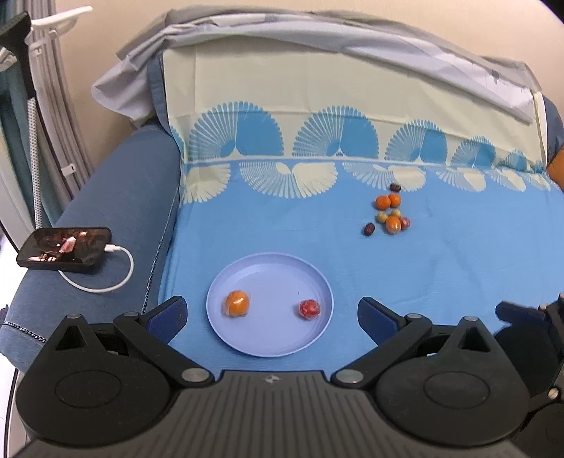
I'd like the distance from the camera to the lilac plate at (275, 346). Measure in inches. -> 14.2 inches.
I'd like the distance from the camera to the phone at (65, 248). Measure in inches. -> 10.8 inches.
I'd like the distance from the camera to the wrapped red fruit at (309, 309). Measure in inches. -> 15.2 inches.
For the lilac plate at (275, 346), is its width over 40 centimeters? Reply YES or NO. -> NO.
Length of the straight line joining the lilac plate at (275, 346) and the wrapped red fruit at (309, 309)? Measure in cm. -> 7.7 centimeters.
